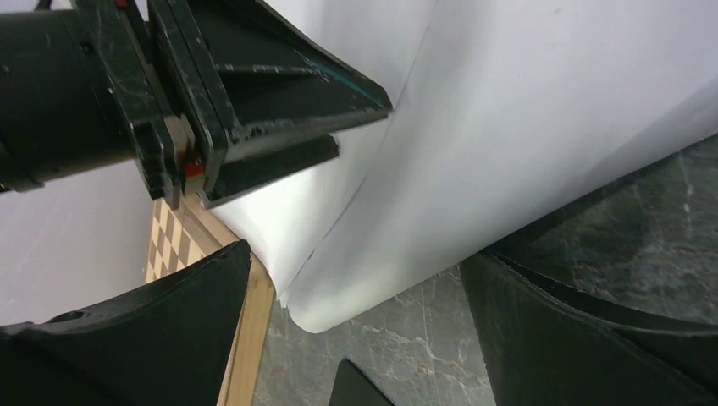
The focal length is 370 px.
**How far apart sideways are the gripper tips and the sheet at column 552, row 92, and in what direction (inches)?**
2.7 inches to the right

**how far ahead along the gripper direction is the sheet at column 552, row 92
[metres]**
~0.029 metres

